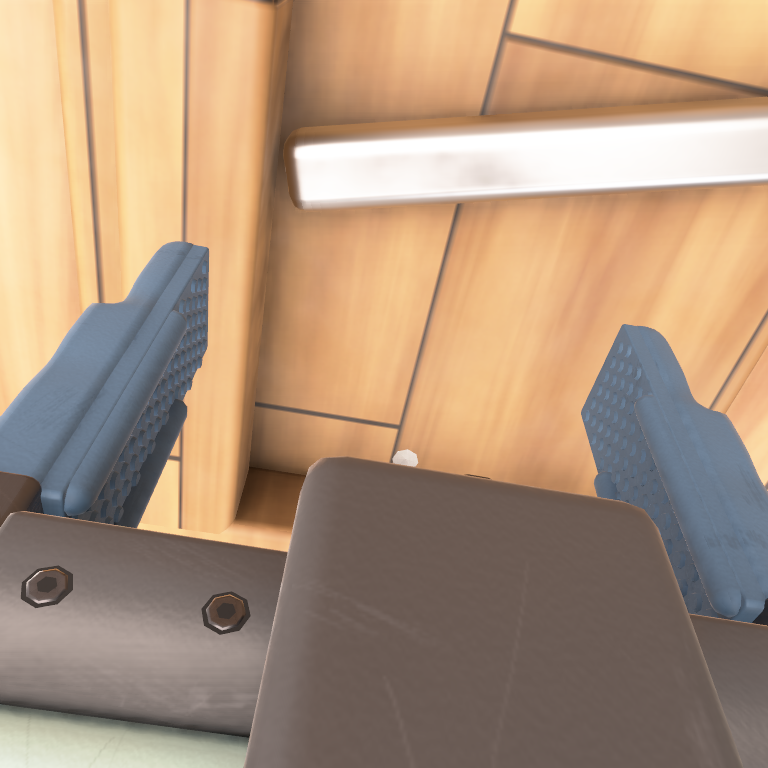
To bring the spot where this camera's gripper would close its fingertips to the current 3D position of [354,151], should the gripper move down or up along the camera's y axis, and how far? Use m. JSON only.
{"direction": "up", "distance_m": 0.056}

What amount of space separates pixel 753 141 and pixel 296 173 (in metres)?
0.132

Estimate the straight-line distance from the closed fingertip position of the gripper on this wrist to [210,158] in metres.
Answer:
0.072

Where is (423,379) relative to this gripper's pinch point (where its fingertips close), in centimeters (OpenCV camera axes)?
(1.0, 1.0, 10.2)

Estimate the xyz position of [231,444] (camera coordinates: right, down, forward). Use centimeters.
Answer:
(-5.4, 2.1, 23.2)

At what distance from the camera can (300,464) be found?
28.7cm

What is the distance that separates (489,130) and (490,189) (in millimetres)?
17

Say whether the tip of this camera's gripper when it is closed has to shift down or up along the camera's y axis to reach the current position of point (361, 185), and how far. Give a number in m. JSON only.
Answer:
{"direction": "up", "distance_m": 0.048}

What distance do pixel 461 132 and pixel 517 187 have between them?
0.077 feet

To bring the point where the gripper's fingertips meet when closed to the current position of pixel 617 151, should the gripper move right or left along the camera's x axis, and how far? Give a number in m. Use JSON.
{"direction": "right", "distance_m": 0.062}

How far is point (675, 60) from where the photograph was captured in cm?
19.2

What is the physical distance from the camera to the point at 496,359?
25.3cm

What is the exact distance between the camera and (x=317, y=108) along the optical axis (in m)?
0.202

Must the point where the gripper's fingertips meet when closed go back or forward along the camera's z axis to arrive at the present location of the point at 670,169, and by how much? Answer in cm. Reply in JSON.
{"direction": "forward", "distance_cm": 3.5}

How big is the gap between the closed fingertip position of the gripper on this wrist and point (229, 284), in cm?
6.6

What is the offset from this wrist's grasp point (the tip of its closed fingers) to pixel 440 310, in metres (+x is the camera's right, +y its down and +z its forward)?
(0.015, -0.015, 0.084)

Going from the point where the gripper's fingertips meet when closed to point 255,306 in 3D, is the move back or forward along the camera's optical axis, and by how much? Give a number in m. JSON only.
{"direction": "forward", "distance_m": 0.054}

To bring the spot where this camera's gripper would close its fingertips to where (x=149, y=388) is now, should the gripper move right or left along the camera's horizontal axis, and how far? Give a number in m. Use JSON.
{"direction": "left", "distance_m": 0.045}

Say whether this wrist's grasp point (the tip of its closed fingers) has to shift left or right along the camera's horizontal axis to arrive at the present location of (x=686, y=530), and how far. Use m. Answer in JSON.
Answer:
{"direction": "right", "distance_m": 0.043}

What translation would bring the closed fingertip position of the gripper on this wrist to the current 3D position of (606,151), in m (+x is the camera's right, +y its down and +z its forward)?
(0.058, -0.055, 0.032)
